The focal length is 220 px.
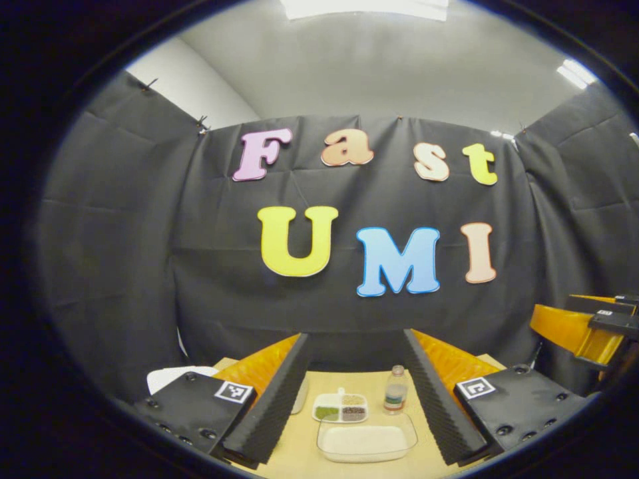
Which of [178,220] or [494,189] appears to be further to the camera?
[178,220]

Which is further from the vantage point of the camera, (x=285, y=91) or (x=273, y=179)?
(x=285, y=91)

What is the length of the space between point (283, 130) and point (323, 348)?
129.3 centimetres

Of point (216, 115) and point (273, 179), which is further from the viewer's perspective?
point (216, 115)

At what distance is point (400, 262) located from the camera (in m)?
0.84

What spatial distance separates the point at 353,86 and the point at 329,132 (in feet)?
4.96

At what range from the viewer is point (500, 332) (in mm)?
653

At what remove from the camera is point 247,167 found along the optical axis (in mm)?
1029

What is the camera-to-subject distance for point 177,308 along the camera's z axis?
2.980 feet

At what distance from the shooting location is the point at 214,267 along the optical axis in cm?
93.9

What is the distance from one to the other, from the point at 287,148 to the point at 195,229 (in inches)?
26.86

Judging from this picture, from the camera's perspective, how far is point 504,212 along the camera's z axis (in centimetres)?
74.7

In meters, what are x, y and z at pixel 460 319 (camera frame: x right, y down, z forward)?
(0.619, 0.415, 0.736)

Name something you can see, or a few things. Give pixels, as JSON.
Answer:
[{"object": "rice cooker", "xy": [173, 377]}]

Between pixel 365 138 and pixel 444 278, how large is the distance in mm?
865

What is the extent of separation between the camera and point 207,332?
0.88 metres

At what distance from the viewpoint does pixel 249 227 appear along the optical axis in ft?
3.15

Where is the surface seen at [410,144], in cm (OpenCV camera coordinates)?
(44.3, -56.2, 91.0)
